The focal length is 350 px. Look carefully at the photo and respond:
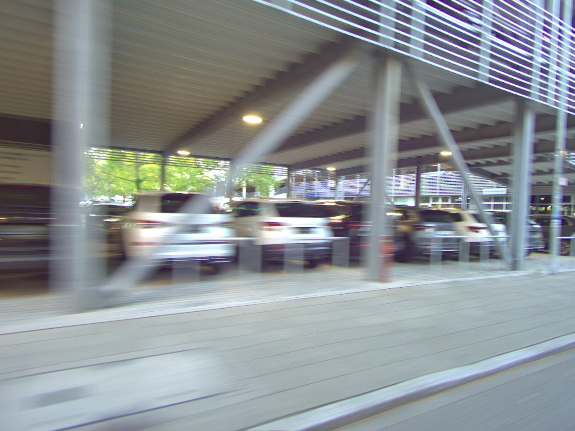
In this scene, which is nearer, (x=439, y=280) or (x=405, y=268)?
(x=439, y=280)

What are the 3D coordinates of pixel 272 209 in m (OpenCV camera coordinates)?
(-0.32, -0.11, 7.32)

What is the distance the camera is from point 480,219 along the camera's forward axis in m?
9.03

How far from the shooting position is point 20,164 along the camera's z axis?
53.2 ft

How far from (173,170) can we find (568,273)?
4108 centimetres

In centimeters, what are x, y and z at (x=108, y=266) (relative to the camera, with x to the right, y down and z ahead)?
(-380, 103, 738)

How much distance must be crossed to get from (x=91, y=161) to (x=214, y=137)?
16.9 m

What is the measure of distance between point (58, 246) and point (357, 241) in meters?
5.94

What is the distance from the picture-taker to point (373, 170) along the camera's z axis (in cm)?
715

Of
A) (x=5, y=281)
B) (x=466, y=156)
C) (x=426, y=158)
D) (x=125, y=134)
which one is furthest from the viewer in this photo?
(x=426, y=158)

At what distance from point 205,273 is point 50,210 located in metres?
2.93

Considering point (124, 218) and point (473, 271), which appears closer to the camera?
point (124, 218)

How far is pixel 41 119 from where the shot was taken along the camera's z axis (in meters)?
16.8

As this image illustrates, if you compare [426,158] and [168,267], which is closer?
[168,267]

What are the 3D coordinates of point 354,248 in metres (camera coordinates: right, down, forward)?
(1.61, 0.75, 8.53)

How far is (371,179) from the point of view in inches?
283

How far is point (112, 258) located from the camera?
27.5 ft

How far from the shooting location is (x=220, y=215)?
21.2ft

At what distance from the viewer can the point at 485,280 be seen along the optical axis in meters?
7.27

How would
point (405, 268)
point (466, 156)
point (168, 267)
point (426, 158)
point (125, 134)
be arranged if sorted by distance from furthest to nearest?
point (426, 158)
point (466, 156)
point (125, 134)
point (405, 268)
point (168, 267)

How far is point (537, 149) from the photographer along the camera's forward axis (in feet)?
61.3

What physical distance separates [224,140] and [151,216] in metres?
16.5

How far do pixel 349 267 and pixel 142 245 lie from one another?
14.8 feet
